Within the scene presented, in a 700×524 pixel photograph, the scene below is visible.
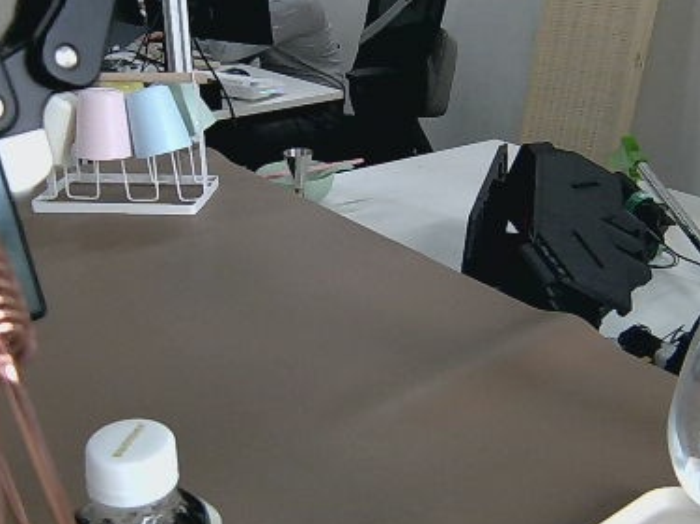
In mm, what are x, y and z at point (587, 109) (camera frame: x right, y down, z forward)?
(760, -491, 2771)

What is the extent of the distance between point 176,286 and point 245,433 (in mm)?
300

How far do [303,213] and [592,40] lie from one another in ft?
6.231

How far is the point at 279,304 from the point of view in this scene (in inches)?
34.72

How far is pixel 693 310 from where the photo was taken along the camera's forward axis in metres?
1.079

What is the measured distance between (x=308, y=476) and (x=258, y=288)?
33.3 cm

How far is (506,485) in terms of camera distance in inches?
23.91

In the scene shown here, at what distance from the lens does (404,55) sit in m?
2.986

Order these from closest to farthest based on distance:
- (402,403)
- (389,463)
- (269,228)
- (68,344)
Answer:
(389,463) → (402,403) → (68,344) → (269,228)

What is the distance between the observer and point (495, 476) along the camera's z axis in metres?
0.616

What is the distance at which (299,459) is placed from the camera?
639 mm

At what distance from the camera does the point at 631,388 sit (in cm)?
72.1

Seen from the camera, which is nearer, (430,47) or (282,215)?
(282,215)

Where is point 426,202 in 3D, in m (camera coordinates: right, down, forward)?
(0.130, -0.102, 1.467)

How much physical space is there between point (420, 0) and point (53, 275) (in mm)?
2246

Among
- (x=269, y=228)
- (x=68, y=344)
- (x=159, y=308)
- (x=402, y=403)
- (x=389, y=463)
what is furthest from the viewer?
(x=269, y=228)

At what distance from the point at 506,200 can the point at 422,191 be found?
48.1 centimetres

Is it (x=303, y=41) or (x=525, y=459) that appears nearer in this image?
(x=525, y=459)

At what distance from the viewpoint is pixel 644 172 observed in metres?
1.319

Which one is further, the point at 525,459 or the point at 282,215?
the point at 282,215

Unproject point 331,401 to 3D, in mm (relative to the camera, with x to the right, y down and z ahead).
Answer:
(-15, 116, 712)

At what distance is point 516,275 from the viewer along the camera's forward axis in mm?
912

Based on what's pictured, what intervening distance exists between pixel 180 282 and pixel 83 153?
0.898 feet
